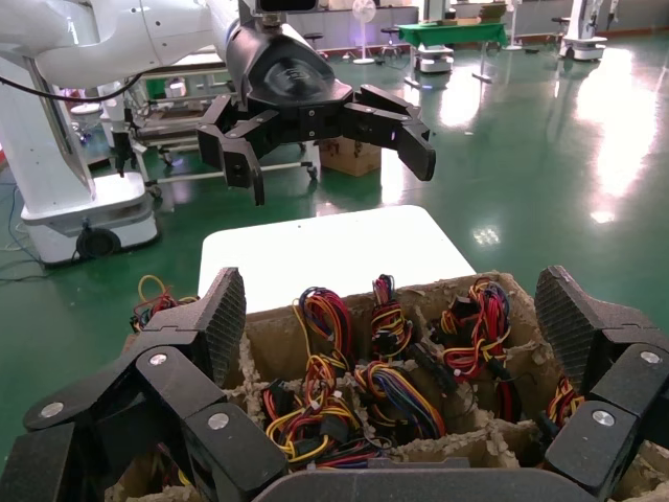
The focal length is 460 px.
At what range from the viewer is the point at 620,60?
16.521 feet

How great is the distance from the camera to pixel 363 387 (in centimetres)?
39.3

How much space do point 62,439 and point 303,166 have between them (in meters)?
3.064

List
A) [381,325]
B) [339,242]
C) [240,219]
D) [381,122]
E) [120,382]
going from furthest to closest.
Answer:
[240,219]
[339,242]
[381,325]
[381,122]
[120,382]

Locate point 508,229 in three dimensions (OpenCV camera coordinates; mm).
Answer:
(876, -108, 2247)

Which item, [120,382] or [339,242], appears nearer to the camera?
[120,382]

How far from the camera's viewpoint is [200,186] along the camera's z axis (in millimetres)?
2983

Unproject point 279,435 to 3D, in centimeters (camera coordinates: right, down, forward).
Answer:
(-4.0, 13.5, 33.4)

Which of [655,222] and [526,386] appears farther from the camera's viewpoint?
[655,222]

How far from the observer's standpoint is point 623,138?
3.132m

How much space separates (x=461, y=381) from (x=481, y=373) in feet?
0.068

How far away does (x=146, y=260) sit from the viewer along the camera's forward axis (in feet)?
7.417

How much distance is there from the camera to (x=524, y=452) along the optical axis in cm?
35.1

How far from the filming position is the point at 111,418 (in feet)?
0.302

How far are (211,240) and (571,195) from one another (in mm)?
2145

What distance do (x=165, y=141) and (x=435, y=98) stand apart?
250.3 centimetres

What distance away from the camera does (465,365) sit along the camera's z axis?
38.3cm

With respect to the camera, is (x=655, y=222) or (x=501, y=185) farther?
(x=501, y=185)

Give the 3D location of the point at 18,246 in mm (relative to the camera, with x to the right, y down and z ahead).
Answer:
(-1646, -24, 2449)

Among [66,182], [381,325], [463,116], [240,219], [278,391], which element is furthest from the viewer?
[463,116]

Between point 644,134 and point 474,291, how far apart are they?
3606mm

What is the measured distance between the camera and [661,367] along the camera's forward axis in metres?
0.089

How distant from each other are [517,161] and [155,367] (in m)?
3.123
